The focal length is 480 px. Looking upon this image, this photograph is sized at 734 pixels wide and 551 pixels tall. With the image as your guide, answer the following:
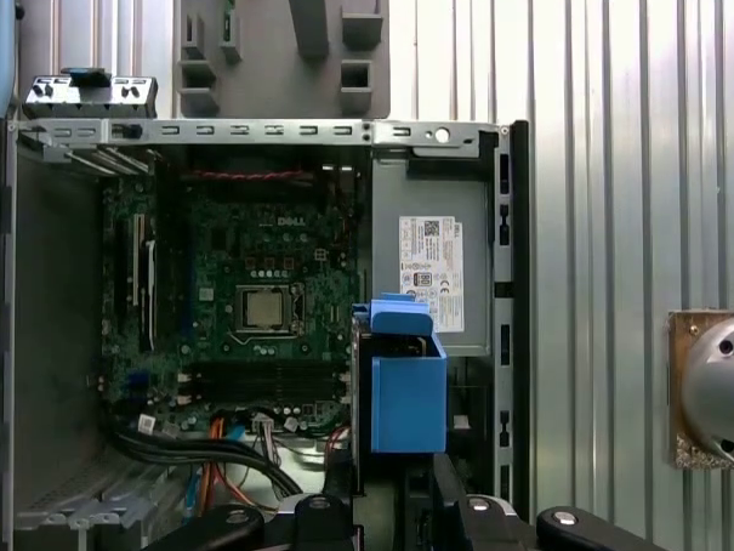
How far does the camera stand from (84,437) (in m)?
0.423

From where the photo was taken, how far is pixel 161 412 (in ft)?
1.454

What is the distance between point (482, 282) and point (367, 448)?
0.208m

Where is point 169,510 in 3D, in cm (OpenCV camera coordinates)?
(-15.4, 18.3, 36.7)

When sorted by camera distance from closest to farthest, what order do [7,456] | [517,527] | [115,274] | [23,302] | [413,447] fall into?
[517,527]
[413,447]
[7,456]
[23,302]
[115,274]

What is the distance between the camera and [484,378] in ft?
1.073

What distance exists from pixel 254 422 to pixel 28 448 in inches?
6.72

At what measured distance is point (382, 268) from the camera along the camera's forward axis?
321 millimetres

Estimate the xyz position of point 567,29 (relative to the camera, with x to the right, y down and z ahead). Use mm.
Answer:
(206, -253, 494)

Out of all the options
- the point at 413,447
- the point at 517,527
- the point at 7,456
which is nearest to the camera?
the point at 517,527

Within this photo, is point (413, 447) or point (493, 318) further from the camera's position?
point (493, 318)

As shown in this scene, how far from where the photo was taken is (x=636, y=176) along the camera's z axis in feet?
1.613

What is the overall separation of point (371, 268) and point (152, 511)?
0.773 feet

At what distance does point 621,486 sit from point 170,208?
1.685 feet

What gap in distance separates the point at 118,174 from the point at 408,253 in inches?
11.50

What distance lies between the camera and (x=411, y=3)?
48.9cm

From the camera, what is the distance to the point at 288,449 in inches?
17.60

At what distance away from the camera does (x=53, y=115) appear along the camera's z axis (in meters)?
0.343

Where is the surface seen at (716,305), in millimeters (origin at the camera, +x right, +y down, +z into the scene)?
(360, 31, 492)

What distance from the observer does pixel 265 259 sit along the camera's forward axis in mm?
451

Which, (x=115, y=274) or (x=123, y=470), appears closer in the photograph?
(x=123, y=470)

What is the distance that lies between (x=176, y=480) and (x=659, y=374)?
471 millimetres

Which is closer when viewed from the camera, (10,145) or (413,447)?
(413,447)
